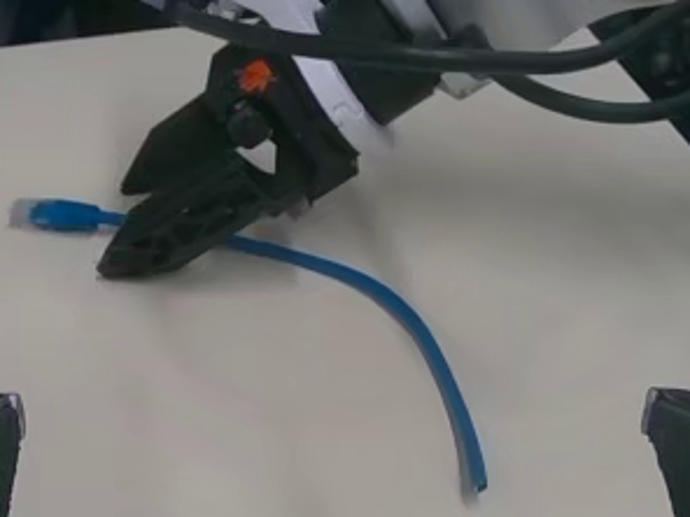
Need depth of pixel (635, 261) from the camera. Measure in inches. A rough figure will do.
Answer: 15 in
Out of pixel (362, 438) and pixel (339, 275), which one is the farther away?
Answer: pixel (339, 275)
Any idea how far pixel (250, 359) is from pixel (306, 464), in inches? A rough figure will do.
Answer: 2 in
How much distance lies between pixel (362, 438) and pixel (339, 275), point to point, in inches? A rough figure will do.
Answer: 3 in
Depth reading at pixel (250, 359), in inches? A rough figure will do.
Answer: 13 in
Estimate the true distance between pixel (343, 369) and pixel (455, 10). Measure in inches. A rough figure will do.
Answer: 5 in
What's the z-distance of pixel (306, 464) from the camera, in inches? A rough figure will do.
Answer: 11 in
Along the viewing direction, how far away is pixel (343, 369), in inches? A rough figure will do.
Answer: 13 in
